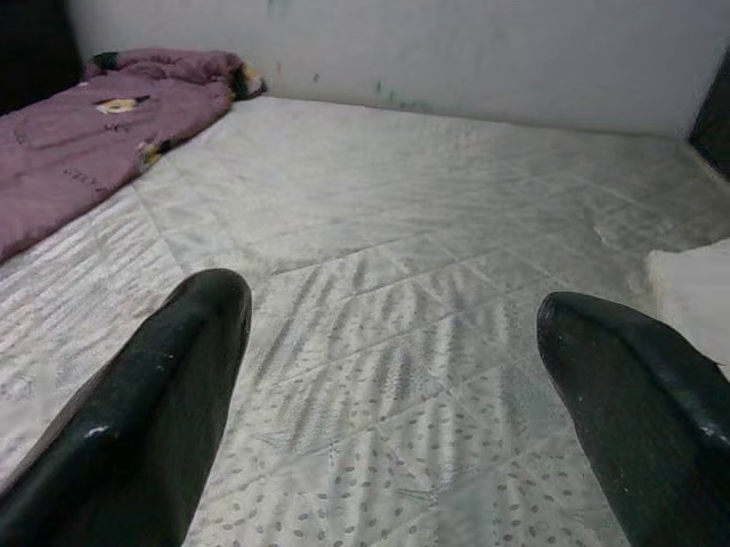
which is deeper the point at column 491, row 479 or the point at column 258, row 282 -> point at column 258, row 282
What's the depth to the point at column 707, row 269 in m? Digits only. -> 0.596
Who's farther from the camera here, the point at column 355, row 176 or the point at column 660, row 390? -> point at column 355, row 176
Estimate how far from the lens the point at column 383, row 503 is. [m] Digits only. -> 0.425
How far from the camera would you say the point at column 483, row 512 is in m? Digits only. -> 0.422
